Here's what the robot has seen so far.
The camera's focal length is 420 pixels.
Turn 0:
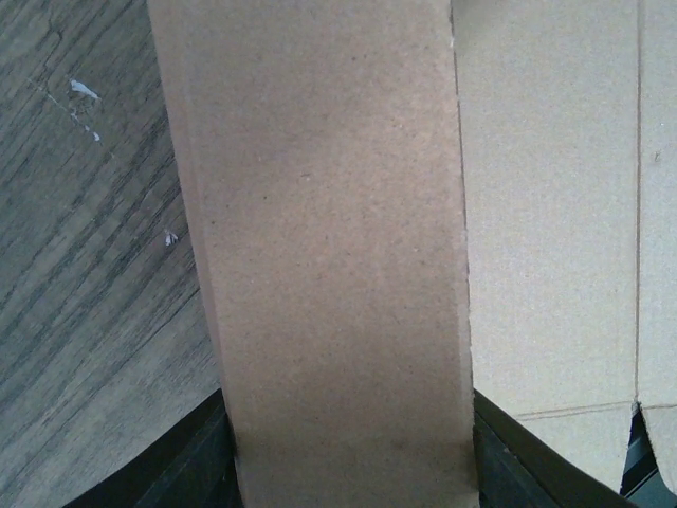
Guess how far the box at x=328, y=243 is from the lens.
approximately 6.9 cm
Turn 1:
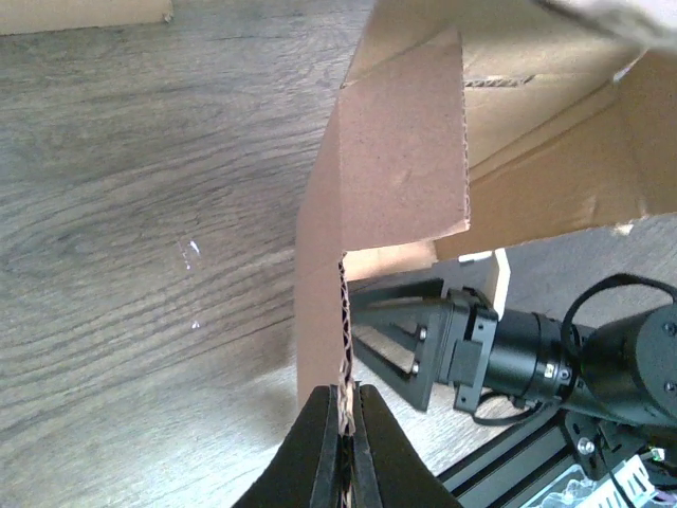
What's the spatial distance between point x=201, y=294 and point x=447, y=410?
approximately 24.0 cm
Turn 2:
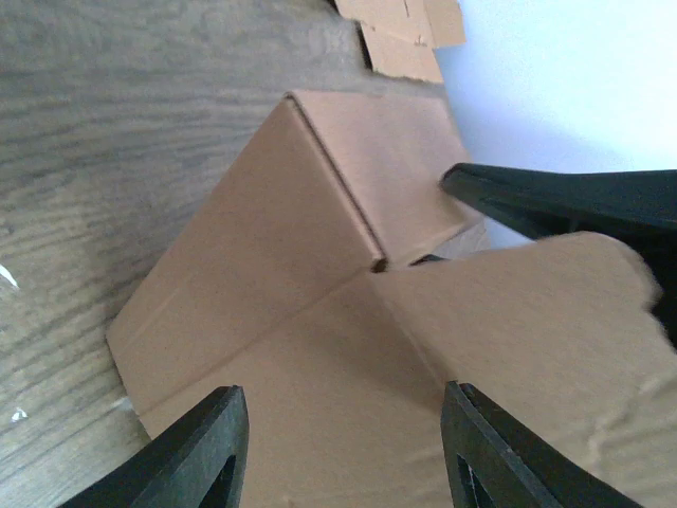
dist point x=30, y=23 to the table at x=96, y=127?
approximately 5.6 cm
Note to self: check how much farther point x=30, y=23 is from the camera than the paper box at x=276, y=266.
approximately 9.3 cm
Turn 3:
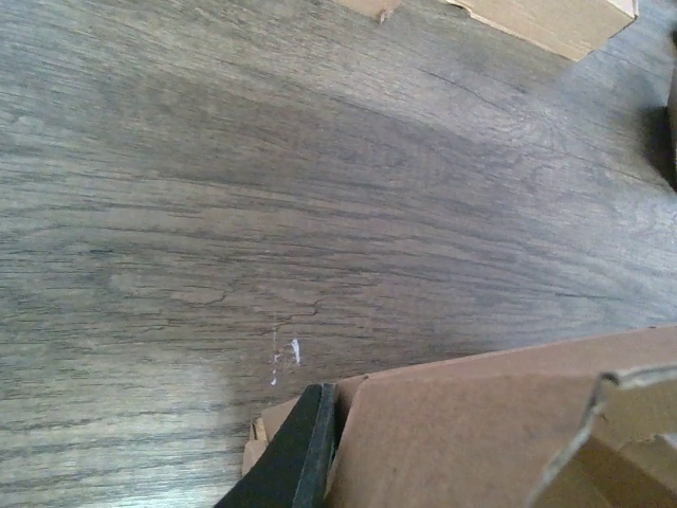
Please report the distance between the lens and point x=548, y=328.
approximately 27.2 cm
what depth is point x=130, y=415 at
approximately 16.2 cm
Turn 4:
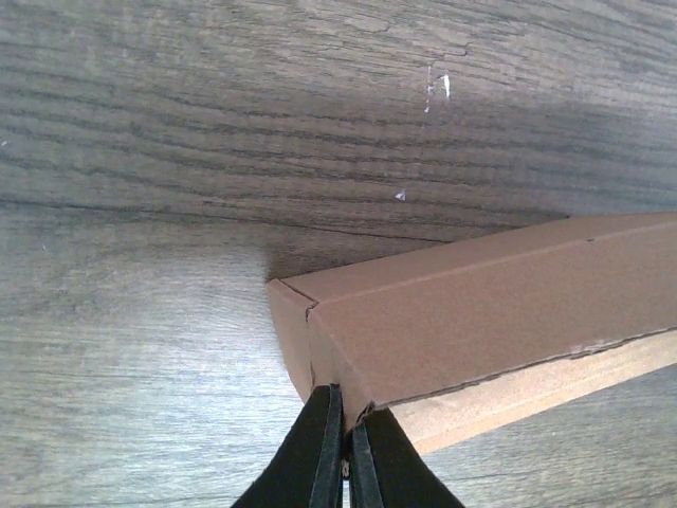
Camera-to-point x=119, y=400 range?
approximately 19.0 cm
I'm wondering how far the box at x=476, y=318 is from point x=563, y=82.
approximately 20.0 cm
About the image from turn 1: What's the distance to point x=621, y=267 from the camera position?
approximately 48.1 cm
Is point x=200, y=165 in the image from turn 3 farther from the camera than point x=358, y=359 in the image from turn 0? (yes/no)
yes
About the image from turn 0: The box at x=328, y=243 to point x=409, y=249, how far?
approximately 1.3 cm
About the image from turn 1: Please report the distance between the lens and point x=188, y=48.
approximately 37.5 cm
